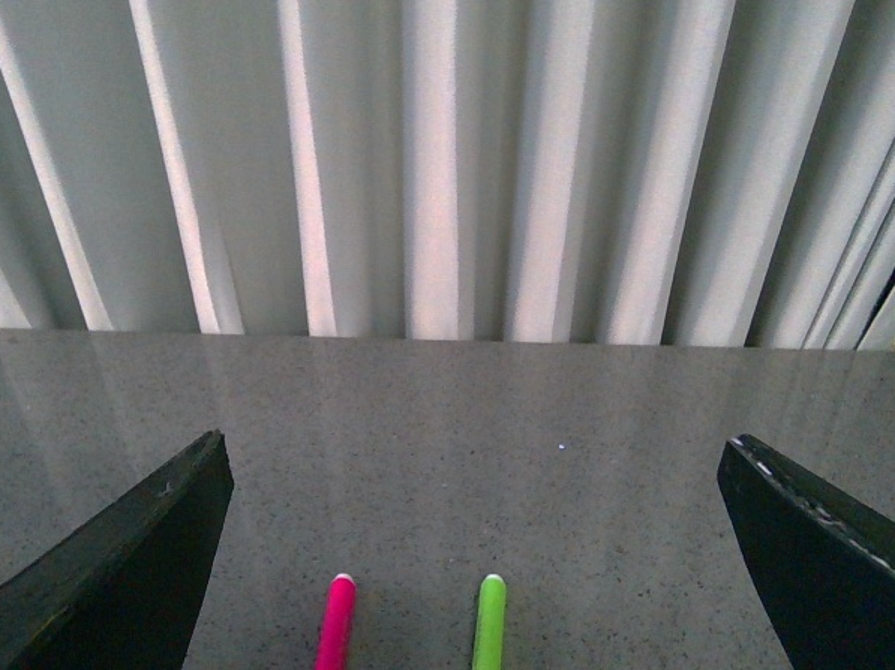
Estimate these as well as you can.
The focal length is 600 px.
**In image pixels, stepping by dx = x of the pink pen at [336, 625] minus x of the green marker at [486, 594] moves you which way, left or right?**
left

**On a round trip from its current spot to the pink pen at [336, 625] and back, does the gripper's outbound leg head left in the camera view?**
yes

